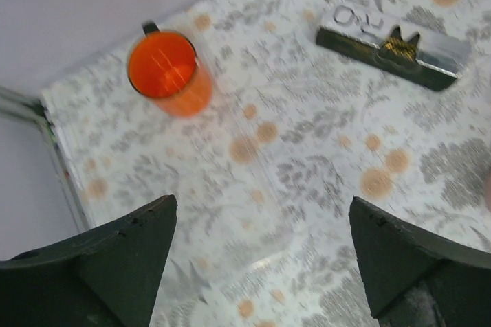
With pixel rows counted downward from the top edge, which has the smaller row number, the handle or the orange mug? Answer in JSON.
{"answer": "the handle"}
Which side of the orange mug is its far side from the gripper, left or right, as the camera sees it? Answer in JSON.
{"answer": "left"}
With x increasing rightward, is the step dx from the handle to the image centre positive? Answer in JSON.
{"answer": "yes"}
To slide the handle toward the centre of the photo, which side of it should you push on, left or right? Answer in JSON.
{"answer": "left"}
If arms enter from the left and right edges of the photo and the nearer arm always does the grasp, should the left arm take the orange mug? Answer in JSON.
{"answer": "yes"}
